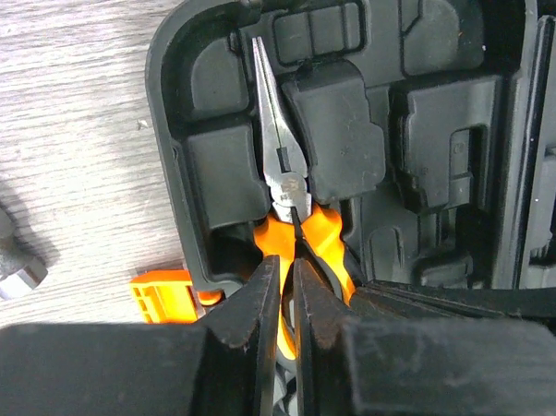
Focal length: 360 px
For alignment with the black case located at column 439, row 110, is a rightward move of the end effector required? Answer: Yes
How far in front of the tool tip does the black case sit along the approach axis, ignoring sideways offset? (Unit: m) Answer: About 0.045 m
Is the pliers beyond where the jaws end up after a 0.033 m advance along their pointing direction? Answer: No
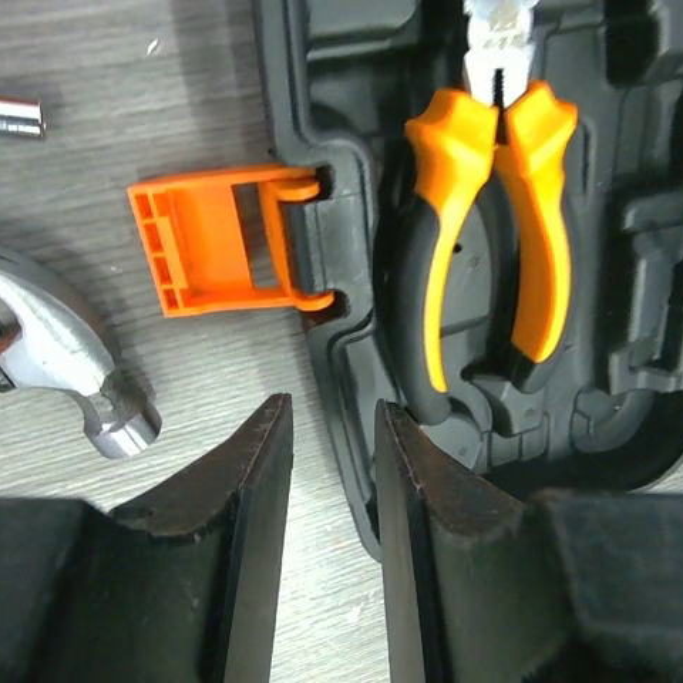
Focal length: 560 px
For alignment with the black case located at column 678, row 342, is a rightward move of the end effector required? Answer: Yes
How far in front of the tool tip does the black case sit along the approach axis, ignoring sideways offset? (Unit: m) Answer: About 0.045 m
Is the pliers located at column 511, row 124 beyond where the jaws end up after a 0.06 m advance along their pointing direction? Answer: No
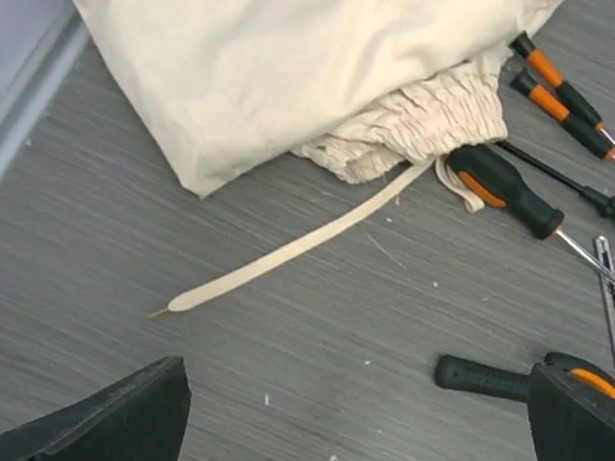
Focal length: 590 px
For alignment with the screwdriver located at column 486, row 173, is a rightward move of the end effector required? Answer: Yes
How far in front of the tool tip does the screwdriver located at column 486, row 173 sit along the approach axis, ignoring sideways offset? (Unit: m) Answer: About 0.239 m
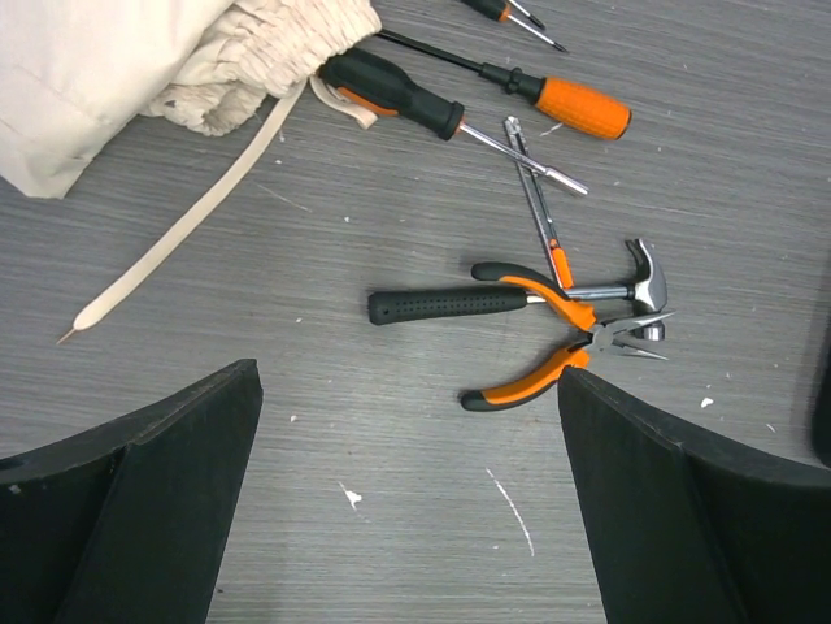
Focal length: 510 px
For alignment with the screwdriver located at column 365, row 77, is a rightward move of the end effector required? Answer: No
How far in front of the tool tip does the screwdriver located at column 365, row 77 sit along the approach axis, ignoring sideways offset? (Unit: m) Answer: About 0.216 m
